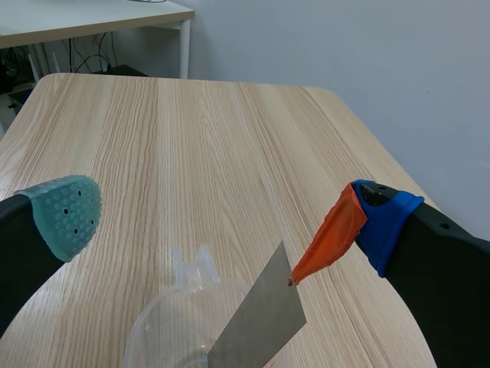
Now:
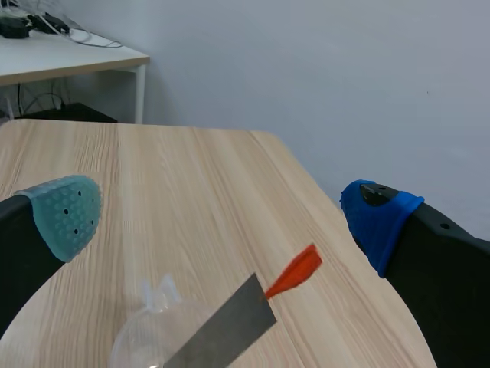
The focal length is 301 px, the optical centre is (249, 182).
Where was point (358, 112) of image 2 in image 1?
[436, 63]
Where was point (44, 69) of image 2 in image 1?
[85, 23]
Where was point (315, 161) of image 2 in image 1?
[377, 124]
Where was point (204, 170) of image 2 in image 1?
[251, 128]
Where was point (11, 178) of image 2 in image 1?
[45, 132]
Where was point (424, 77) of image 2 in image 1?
out of view
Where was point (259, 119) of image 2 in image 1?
[314, 76]
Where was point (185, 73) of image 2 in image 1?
[232, 26]
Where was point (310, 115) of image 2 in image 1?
[374, 69]
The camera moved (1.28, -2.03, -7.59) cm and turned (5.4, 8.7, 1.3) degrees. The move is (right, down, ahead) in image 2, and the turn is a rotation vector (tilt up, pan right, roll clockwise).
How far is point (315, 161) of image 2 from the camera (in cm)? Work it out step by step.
Same point in image 1: (377, 124)
Lens distortion: small
With the camera's turn undone = (377, 124) rotated by (-5.4, -8.7, -1.3) degrees = (324, 153)
Parallax in x = 324 - 315 = 9 px, too small to triangulate
Depth by eye ≈ 101.6 cm
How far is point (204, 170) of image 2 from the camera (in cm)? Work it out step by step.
Same point in image 1: (251, 128)
Lens distortion: small
With the camera's turn undone = (251, 128) rotated by (-5.4, -8.7, -1.3) degrees = (204, 157)
Parallax in y = 157 - 170 = -13 px
Pixels from centre = 157 - 182 = -25 px
Depth = (focal length * move down - pixels from centre * move ahead) / parallax = (301 * (-2.03) - (-25) * (-7.59)) / (-13) = (-611.03 - 189.75) / (-13) = -800.78 / (-13) = 61.6 cm
